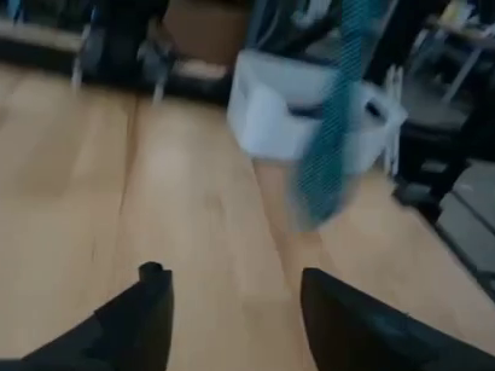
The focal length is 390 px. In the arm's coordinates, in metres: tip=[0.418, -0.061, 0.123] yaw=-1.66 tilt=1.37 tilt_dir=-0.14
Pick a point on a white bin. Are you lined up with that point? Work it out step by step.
White bin: pixel (277, 140)
Where the gripper would land if it went straight down: below the image
Gap right in the image ~ 0.083 m
Gap up in the image ~ 0.347 m
Image right, in the arm's axes = (cos(yaw), sin(yaw)) = (cos(-1.66), sin(-1.66)) = (-0.089, -0.996)
Image up, in the arm's axes = (-sin(yaw), cos(yaw)) = (0.996, -0.089)
Move = gap right * image right + gap up * image up = 0.083 * (-0.089, -0.996) + 0.347 * (0.996, -0.089) = (0.338, -0.114) m
Target = tip + move = (0.418, -0.061) + (0.338, -0.114) = (0.756, -0.175) m
Distance to move = sqrt(0.338**2 + (-0.114)**2) = 0.357 m
Lined up (within 0.02 m)? 0.357 >= 0.02, so no
